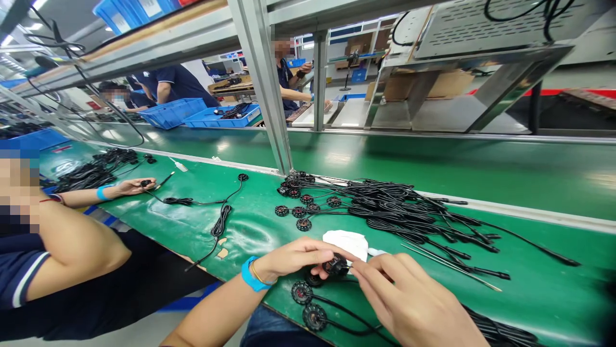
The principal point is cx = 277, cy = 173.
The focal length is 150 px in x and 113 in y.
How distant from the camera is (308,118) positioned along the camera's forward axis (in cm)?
114.4

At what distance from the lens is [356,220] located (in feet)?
1.24

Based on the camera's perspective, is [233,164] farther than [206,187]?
Yes

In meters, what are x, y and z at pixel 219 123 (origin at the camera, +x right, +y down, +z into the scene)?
(-0.413, -0.472, 1.070)

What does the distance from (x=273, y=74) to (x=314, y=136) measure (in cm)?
54.5

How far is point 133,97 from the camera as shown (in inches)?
79.49

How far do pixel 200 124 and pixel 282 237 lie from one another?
118.1 centimetres

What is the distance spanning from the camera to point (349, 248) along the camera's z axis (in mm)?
326

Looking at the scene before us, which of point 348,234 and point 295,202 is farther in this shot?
point 295,202

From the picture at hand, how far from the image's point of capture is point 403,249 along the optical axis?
31.8 centimetres

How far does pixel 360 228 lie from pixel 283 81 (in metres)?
1.37

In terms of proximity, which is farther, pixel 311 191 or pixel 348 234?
pixel 311 191

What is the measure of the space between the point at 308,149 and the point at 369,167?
305 mm

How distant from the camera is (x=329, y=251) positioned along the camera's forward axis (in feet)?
0.74

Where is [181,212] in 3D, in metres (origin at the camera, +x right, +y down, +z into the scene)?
(-0.318, 0.171, 0.500)

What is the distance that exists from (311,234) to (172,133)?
1.66m

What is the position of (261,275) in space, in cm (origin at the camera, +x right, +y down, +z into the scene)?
(-2.7, 22.9, 25.5)

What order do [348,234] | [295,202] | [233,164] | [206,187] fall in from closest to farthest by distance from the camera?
[348,234] < [295,202] < [206,187] < [233,164]

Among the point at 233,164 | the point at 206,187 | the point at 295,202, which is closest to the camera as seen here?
the point at 295,202

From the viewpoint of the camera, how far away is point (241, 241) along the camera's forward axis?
383 millimetres

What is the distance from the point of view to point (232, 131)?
1141mm

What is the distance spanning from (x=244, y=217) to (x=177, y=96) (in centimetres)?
186.1

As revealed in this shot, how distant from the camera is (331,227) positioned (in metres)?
0.38
